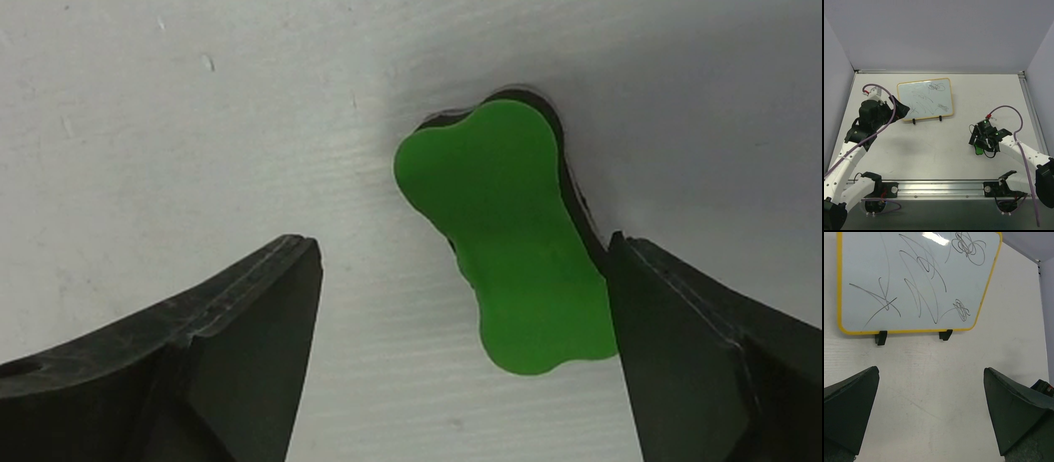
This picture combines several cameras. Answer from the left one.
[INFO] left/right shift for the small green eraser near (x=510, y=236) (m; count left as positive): -0.014
